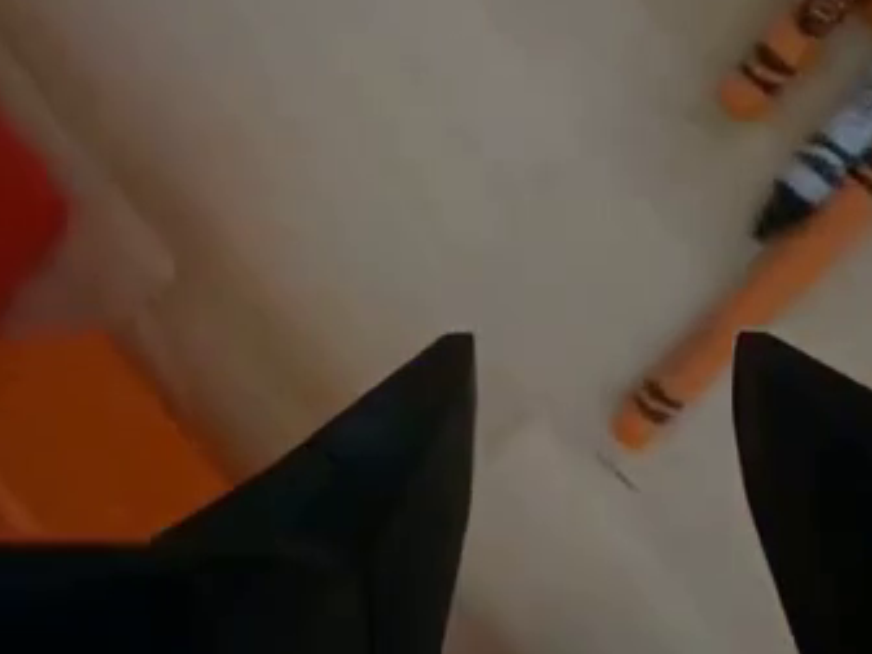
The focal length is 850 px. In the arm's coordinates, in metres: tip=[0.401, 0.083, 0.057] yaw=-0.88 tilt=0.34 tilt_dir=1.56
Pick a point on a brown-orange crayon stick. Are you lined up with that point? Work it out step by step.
Brown-orange crayon stick: at (787, 271)
Going straight down, the gripper lands at: (664, 262)
Offset right in the image ≈ 0.024 m
Offset up in the image ≈ 0.001 m
Image right, in the arm's axes = (cos(yaw), sin(yaw)) = (cos(-0.88), sin(-0.88)) = (0.637, -0.771)
Image up, in the arm's axes = (-sin(yaw), cos(yaw)) = (0.771, 0.637)
Move = offset right × image right + offset up × image up = 0.024 × (0.637, -0.771) + 0.001 × (0.771, 0.637) = (0.016, -0.018) m
Goal = tip + move = (0.401, 0.083) + (0.016, -0.018) = (0.417, 0.065) m
Distance to move = √(0.016² + (-0.018)²) = 0.024 m
Lined up (within 0.02 m)? 0.024 ≥ 0.02, so no
